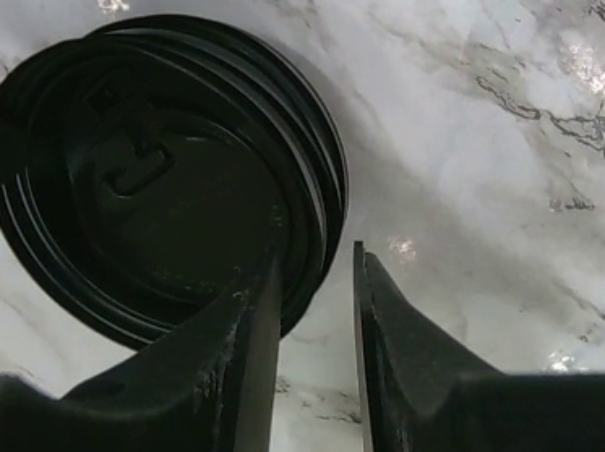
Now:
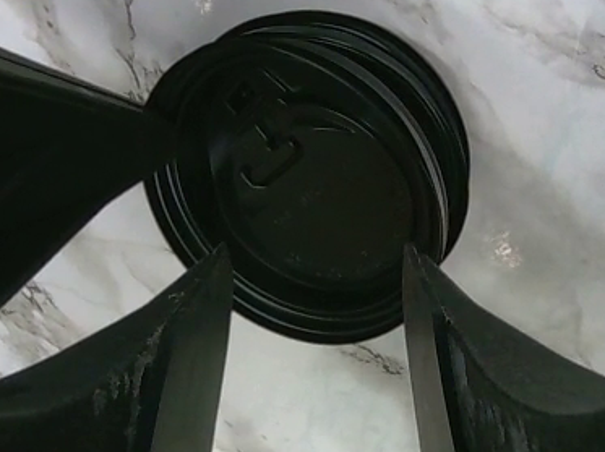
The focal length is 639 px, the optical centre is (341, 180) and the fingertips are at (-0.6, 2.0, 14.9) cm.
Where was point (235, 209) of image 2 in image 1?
[97, 220]
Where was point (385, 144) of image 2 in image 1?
[261, 156]
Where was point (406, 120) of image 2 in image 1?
[283, 131]
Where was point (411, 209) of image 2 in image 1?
[287, 223]
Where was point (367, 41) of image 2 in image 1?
[244, 47]
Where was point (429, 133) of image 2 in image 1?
[306, 145]
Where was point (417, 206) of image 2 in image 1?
[294, 220]
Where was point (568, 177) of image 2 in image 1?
[453, 188]
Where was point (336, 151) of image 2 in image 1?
[209, 162]
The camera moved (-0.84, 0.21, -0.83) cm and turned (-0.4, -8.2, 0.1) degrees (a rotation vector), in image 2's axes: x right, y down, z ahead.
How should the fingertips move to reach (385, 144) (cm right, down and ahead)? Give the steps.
In image 1: (261, 156)
Lens distortion: small
Without the rotation = (261, 156) rotated by (0.4, 8.2, -0.1) degrees = (353, 152)
Parallax in x = 353 − 385 = -32 px
Pixels from centre = 353 − 341 = 12 px
Depth = (focal length × move right − pixels from centre × move ahead) / parallax = (639 × (-0.84) − 12 × (-0.83)) / (-32) = (-536.76 − (-9.96)) / (-32) = -526.8 / (-32) = 16.5 cm
Right of the camera = (x − centre x) × depth / focal length = (385 − 341) × 16.5 / 639 = 1.1 cm
Down from the camera = (y − centre y) × depth / focal length = (144 − 180) × 16.5 / 639 = -0.9 cm
From the fingertips = (right, down, depth) − fingertips = (1.1, -0.9, 16.5) − (-0.6, 2.0, 14.9) = (1.7, -2.9, 1.6) cm
Between the fingers? no
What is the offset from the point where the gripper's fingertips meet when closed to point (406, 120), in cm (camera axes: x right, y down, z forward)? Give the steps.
In image 1: (283, 131)
Lens distortion: small
Without the rotation = (283, 131) rotated by (0.4, 8.2, -0.1) degrees = (375, 127)
Parallax in x = 375 − 406 = -31 px
Pixels from centre = 375 − 341 = 34 px
Depth = (focal length × move right − pixels from centre × move ahead) / parallax = (639 × (-0.84) − 34 × (-0.83)) / (-31) = (-536.76 − (-28.22)) / (-31) = -508.54 / (-31) = 16.4 cm
Right of the camera = (x − centre x) × depth / focal length = (406 − 341) × 16.4 / 639 = 1.7 cm
Down from the camera = (y − centre y) × depth / focal length = (120 − 180) × 16.4 / 639 = -1.5 cm
From the fingertips = (right, down, depth) − fingertips = (1.7, -1.5, 16.4) − (-0.6, 2.0, 14.9) = (2.3, -3.5, 1.5) cm
Between the fingers? no
